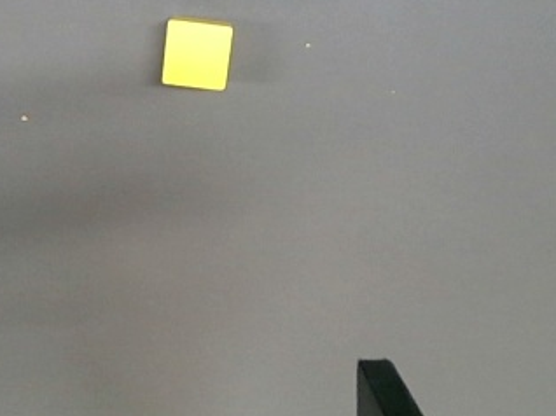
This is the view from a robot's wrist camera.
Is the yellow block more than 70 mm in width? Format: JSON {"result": false}
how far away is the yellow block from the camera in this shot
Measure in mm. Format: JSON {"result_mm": 515}
